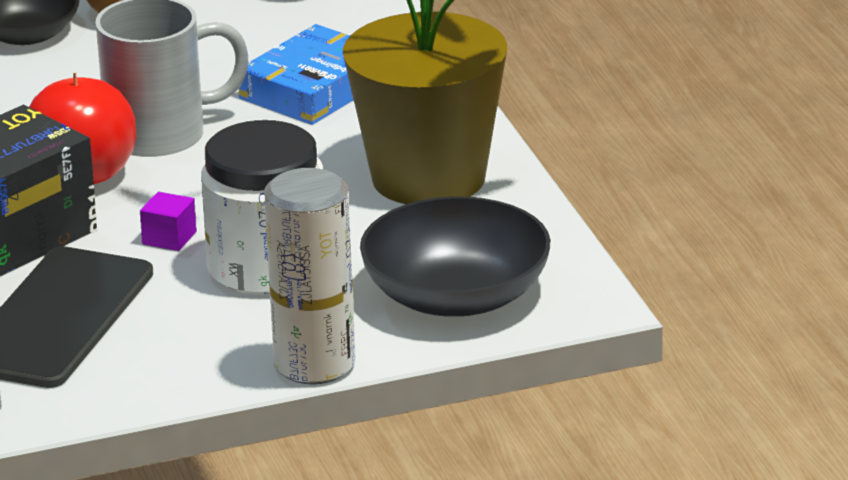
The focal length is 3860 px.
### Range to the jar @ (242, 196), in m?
2.53

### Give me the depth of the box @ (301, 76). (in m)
2.79

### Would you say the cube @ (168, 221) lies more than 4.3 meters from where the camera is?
no

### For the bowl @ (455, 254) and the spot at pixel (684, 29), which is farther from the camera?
spot at pixel (684, 29)

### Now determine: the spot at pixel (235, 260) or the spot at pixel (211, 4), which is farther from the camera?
spot at pixel (211, 4)

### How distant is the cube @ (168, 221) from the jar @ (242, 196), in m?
0.10

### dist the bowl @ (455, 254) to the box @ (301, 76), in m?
0.25

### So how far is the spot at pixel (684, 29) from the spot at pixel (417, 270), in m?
1.89

